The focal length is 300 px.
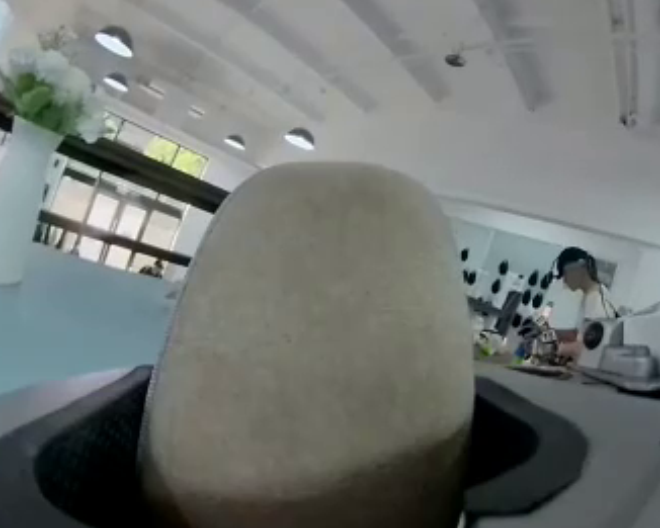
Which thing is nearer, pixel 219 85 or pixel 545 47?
pixel 545 47

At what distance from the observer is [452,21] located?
8.674ft

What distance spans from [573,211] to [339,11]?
144.76 inches

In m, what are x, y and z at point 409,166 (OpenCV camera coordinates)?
(1.267, -1.484, 4.556)

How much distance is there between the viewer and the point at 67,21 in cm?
309.3

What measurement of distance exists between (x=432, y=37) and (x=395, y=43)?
52.2cm

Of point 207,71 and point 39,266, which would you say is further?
point 207,71

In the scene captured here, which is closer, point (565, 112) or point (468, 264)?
point (565, 112)

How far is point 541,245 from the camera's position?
4.545 m

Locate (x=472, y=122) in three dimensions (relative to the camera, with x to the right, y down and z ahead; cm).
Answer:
(209.3, -196.3, 392.6)

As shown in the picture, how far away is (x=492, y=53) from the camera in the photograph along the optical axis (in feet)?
9.124

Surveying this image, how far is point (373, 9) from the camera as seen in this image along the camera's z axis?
2926mm

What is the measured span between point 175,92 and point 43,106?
6.715 meters

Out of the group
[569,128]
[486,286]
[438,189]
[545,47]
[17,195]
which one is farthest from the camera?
[486,286]

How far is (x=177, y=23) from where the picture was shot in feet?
11.847

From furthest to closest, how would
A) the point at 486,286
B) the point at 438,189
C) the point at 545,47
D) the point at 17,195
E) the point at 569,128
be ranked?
the point at 486,286 → the point at 438,189 → the point at 569,128 → the point at 545,47 → the point at 17,195

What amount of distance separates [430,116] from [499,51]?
5.862ft

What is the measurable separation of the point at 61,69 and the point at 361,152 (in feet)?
17.732

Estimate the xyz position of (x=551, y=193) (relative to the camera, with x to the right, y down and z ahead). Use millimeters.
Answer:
(2600, -741, 3144)

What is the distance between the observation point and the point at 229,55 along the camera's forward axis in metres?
4.323

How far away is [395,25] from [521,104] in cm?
193.9

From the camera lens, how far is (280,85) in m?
5.031

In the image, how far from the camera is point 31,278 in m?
0.367
